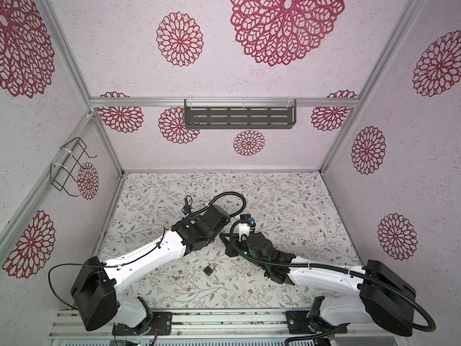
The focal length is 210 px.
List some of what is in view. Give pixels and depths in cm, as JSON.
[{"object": "aluminium base rail", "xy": [189, 324], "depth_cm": 76.7}]
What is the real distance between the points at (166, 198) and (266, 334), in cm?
73.6
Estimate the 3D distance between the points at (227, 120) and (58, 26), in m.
0.683
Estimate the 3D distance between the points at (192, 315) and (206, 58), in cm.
96.9
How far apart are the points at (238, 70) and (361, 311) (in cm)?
88.3
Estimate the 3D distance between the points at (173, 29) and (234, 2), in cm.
22.3
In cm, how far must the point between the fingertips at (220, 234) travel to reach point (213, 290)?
22.4
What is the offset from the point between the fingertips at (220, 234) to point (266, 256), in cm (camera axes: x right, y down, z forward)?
12.3, 2.4, -19.1
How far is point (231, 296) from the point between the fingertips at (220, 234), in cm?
23.9
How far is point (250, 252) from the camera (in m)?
0.634
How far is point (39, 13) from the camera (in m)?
0.694
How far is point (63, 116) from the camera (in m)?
0.803
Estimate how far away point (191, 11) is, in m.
0.719
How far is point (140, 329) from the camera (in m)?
0.647
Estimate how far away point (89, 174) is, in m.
0.988
